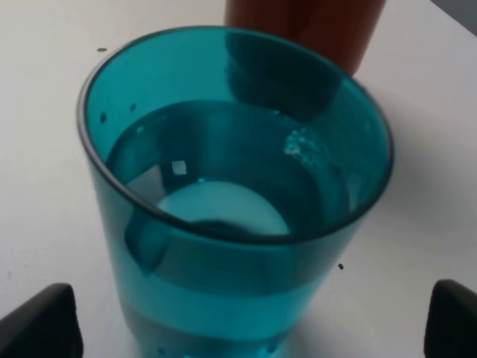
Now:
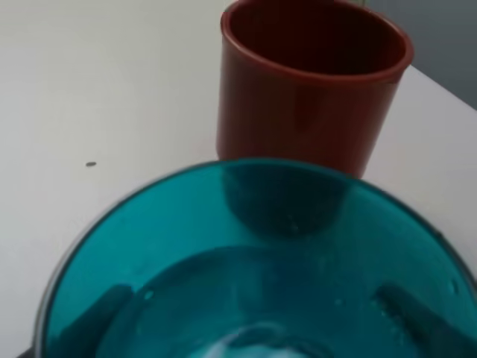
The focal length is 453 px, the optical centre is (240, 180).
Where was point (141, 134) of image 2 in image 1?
[149, 24]
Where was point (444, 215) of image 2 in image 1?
[428, 111]
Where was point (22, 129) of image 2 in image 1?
[34, 13]
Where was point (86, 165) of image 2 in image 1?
[98, 50]
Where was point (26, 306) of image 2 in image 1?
[56, 165]
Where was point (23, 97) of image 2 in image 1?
out of view
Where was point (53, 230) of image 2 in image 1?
[73, 104]
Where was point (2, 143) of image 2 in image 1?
[16, 25]
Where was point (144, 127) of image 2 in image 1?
[151, 17]
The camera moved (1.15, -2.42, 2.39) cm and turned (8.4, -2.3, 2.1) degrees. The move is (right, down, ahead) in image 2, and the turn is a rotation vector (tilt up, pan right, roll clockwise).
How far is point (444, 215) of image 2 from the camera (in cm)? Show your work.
Match in image 1: (428, 111)
Lens distortion: small
Without the rotation = (428, 111) rotated by (-8.4, 2.3, -2.1) degrees = (446, 170)
Disparity in y = 170 − 215 = -45 px
Pixels from centre = 170 − 180 = -10 px
Depth = (focal length × move down − pixels from centre × move ahead) / disparity = (453 × (-2.42) − (-10) × 2.39) / (-45) = (-1096.26 − (-23.9)) / (-45) = -1072.36 / (-45) = 23.8 cm
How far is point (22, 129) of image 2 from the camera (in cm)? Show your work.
Match in image 1: (34, 13)
Lens distortion: small
Without the rotation = (34, 13) rotated by (-8.4, 2.3, -2.1) degrees = (59, 94)
Disparity in x = 59 − 22 = 37 px
Pixels from centre = 59 − 240 = -181 px
Depth = (focal length × move right − pixels from centre × move ahead) / disparity = (453 × 1.15 − (-181) × 2.39) / 37 = (520.95 − (-432.59)) / 37 = 953.54 / 37 = 25.8 cm
